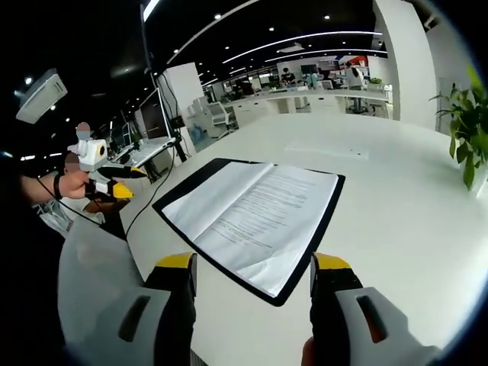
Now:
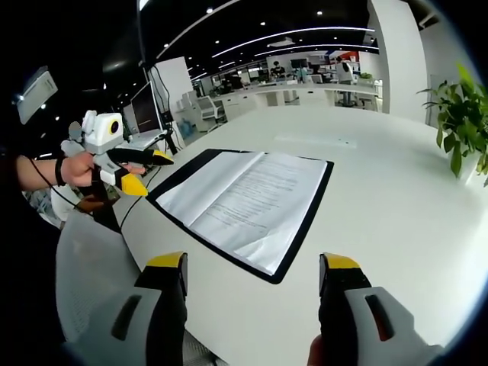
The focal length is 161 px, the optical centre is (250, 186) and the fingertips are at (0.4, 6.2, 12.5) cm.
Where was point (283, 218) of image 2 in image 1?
[290, 238]
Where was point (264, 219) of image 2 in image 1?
[270, 238]
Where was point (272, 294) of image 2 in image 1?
[274, 316]
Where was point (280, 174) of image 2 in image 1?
[289, 190]
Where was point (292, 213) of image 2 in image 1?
[299, 232]
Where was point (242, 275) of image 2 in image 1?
[246, 296]
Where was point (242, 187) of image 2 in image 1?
[249, 203]
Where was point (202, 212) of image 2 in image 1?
[207, 227]
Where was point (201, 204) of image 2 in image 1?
[207, 218]
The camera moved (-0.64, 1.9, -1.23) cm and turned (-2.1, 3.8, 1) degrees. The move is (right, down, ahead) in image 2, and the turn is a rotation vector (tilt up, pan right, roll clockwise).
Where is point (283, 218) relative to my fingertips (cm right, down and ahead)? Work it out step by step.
Same point in image 1: (290, 238)
Lens distortion: too large to triangulate
Depth by eye ≈ 25.9 cm
Right of the camera ≈ 5.5 cm
Down from the camera ≈ 5.4 cm
Offset = (right, down, depth) - fingertips = (5.5, 5.4, 25.9) - (0.4, 6.2, 12.5) = (5.1, -0.8, 13.4) cm
Would the fingertips close on that exact spot? no
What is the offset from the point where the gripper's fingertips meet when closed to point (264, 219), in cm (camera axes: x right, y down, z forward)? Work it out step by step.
Same point in image 1: (270, 238)
Lens distortion: too large to triangulate
Depth by eye ≈ 26.9 cm
Right of the camera = (x - centre x) × depth / focal length = (264 - 250) × 26.9 / 161 = 2.3 cm
Down from the camera = (y - centre y) × depth / focal length = (219 - 186) × 26.9 / 161 = 5.5 cm
Offset = (right, down, depth) - fingertips = (2.3, 5.5, 26.9) - (0.4, 6.2, 12.5) = (1.9, -0.7, 14.4) cm
Would the fingertips close on that exact spot? no
